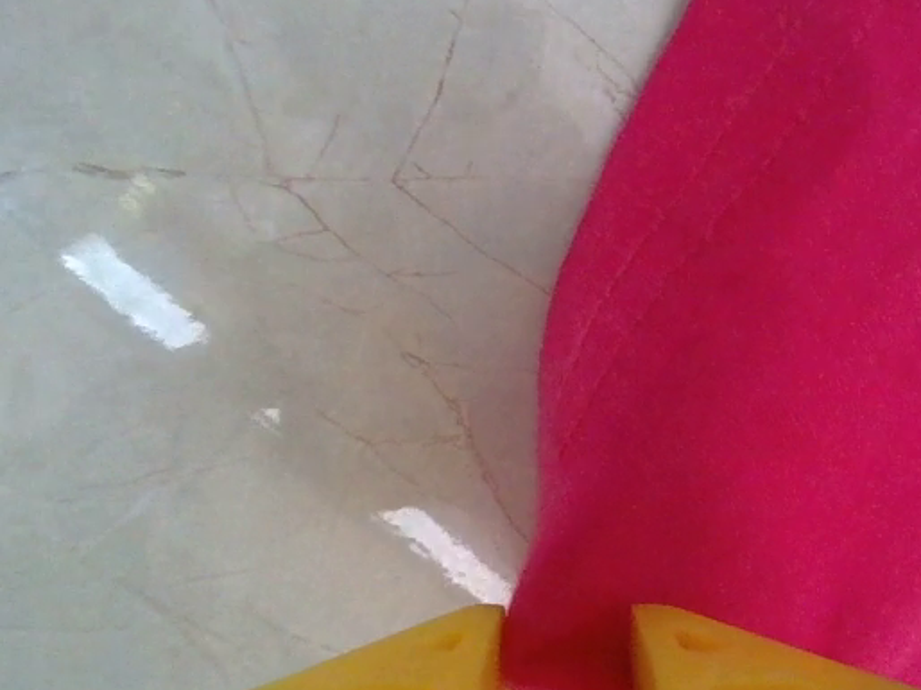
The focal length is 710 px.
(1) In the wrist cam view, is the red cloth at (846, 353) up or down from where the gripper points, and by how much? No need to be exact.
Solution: Up 3 centimetres.
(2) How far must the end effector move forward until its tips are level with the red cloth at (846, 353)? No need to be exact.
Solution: Approximately 3 centimetres.
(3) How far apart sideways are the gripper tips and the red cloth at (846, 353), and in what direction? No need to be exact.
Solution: Right 4 centimetres.
